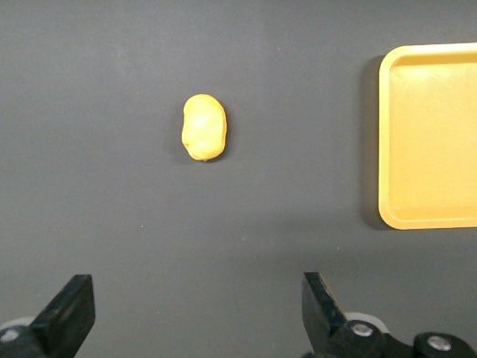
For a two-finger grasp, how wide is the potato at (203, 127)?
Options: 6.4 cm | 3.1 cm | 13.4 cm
6.4 cm
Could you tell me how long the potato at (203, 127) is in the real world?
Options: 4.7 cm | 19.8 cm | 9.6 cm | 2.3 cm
9.6 cm
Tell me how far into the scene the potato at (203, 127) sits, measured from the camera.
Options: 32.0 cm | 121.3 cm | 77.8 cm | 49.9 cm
49.9 cm
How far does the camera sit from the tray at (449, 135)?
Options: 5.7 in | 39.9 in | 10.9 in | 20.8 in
20.8 in
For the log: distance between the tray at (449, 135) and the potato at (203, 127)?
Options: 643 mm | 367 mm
367 mm
